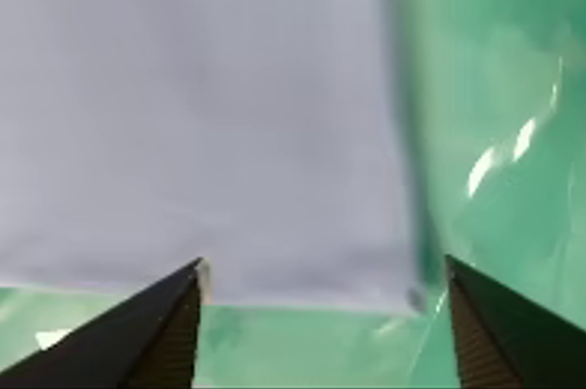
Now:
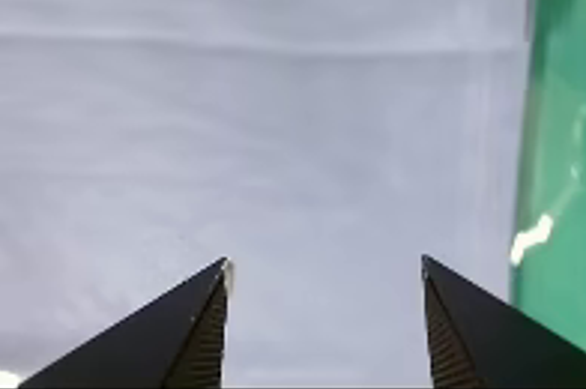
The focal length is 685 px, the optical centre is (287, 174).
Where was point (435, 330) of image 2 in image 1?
on the gripper
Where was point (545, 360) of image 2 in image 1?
on the gripper
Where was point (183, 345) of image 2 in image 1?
on the gripper
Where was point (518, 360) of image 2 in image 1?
on the gripper
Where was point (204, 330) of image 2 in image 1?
on the gripper
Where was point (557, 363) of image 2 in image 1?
on the gripper
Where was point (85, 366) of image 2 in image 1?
on the gripper
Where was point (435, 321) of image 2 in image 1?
on the gripper
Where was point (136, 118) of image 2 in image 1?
out of view
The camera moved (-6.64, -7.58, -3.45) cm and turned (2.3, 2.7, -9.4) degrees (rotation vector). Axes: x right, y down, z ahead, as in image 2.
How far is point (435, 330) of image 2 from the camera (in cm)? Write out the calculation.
Match in image 1: it moves with the camera, so can't triangulate
Depth ≈ 15.8 cm
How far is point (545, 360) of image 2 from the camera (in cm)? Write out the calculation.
Match in image 1: it moves with the camera, so can't triangulate
Depth ≈ 11.2 cm
